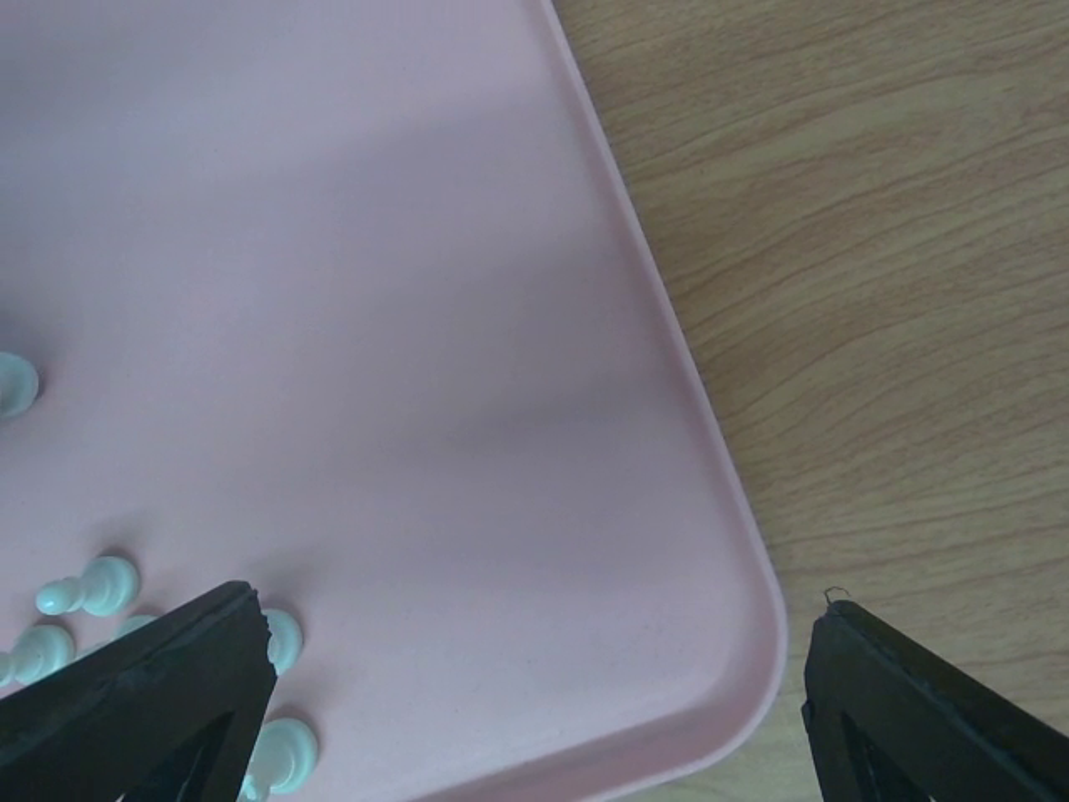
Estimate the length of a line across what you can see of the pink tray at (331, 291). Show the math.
Physical size ≈ 19.0 cm
Edges: (40, 401), (705, 401)
Size in pixels = 705 − 40 = 665 px
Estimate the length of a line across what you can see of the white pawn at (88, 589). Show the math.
Physical size ≈ 1.2 cm
Edges: (88, 565), (88, 612)
Size in pixels = 612 − 565 = 47 px
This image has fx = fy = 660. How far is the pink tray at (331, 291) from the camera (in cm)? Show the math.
Distance = focal length × physical size ÷ size in pixels = 660 × 19.0 ÷ 665 = 18.9 cm
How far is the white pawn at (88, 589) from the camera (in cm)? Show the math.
Distance = focal length × physical size ÷ size in pixels = 660 × 1.2 ÷ 47 = 16.9 cm
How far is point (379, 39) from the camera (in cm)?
19.5
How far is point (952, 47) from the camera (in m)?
0.183
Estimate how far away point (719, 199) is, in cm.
18.3
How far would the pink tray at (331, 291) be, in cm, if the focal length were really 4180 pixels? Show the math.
Distance = focal length × physical size ÷ size in pixels = 4180 × 19.0 ÷ 665 = 119.4 cm
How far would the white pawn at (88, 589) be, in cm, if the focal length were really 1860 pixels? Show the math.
Distance = focal length × physical size ÷ size in pixels = 1860 × 1.2 ÷ 47 = 47.5 cm
